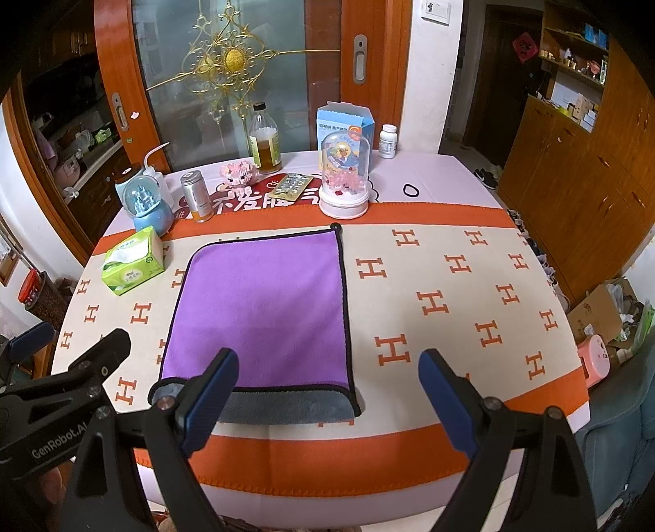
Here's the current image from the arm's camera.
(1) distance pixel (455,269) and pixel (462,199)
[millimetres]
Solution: ~260 millimetres.
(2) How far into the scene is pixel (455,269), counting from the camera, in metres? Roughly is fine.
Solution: ~0.43 metres.
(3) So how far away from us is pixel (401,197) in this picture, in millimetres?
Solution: ~552 millimetres.
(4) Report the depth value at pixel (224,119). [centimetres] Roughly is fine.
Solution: ~63 centimetres.
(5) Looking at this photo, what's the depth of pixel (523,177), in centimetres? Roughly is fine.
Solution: ~149 centimetres.
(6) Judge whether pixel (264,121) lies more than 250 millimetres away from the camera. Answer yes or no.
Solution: Yes.
